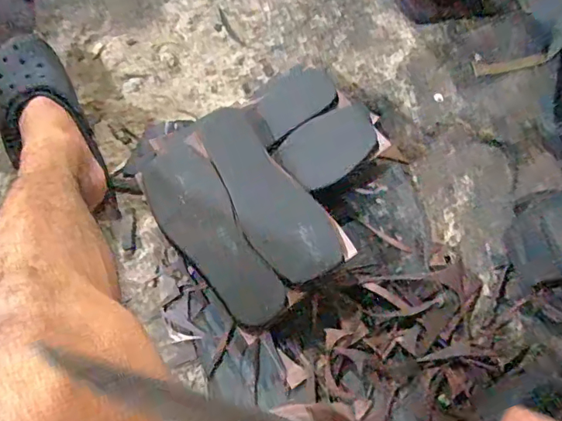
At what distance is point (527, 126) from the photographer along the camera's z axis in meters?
0.675

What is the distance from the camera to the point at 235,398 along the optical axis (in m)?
0.563

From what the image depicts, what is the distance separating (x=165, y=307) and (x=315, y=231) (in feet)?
0.666

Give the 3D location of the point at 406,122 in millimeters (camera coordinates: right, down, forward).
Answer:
(172, -121, 686)

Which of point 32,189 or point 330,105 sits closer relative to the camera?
point 32,189

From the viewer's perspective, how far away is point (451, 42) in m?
0.709

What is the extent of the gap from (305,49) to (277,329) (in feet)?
1.298

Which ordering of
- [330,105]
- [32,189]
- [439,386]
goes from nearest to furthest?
1. [32,189]
2. [439,386]
3. [330,105]

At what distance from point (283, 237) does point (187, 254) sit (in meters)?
0.115

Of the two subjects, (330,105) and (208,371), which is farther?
(330,105)

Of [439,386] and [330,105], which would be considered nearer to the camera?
[439,386]

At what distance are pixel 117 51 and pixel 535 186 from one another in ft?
1.957

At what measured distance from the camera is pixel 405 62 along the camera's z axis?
0.707m

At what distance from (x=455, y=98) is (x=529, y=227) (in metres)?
0.200

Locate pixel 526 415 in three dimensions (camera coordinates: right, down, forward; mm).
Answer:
(130, 109, 272)

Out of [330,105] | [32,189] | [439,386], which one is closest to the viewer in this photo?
[32,189]

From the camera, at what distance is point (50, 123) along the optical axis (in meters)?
0.546

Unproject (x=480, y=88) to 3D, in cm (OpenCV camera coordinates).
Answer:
(27.6, -16.9, 69.2)

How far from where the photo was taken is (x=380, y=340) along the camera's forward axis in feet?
1.903

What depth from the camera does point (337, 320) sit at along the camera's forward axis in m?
0.582

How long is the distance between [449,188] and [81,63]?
531 millimetres

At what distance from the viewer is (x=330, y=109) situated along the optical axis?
0.643 metres

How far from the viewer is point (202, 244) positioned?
0.587m
